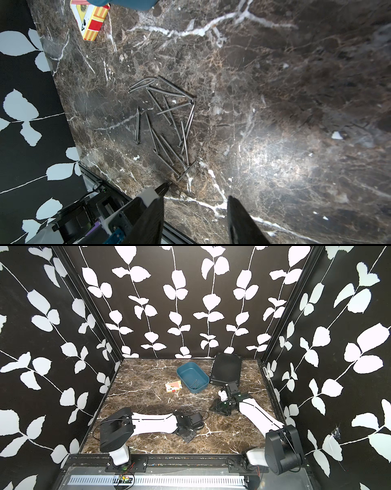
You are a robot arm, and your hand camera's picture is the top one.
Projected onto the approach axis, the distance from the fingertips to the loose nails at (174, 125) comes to 12.6 centimeters.
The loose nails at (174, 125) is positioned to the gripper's left.
